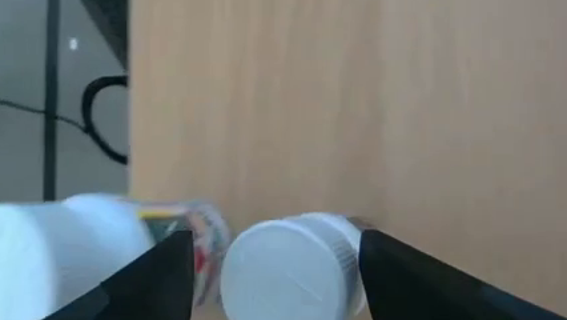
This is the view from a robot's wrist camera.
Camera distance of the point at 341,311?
Approx. 9.3 centimetres
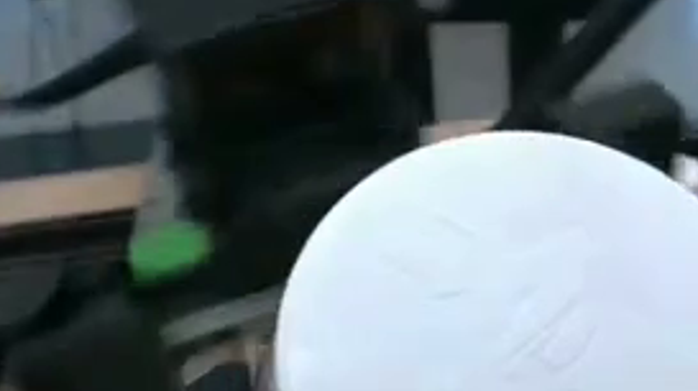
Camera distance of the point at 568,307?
Approx. 7.8 centimetres
